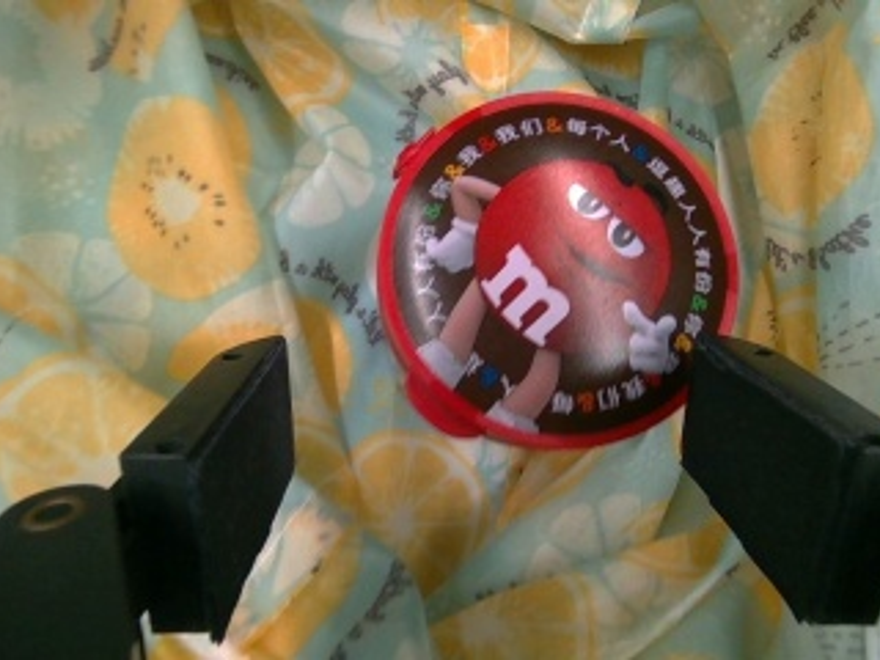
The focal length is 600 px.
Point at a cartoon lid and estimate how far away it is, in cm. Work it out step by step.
Pixel: (559, 270)
Endpoints: (380, 270), (735, 270)
Apparent size = 735 − 380 = 355 px
Actual size ≈ 6.3 cm
Depth = focal length × actual size / apparent size = 600 × 6.3 / 355 = 10.6 cm
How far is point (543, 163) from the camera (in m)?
0.105
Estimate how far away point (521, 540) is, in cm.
14.4
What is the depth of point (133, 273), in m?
0.149
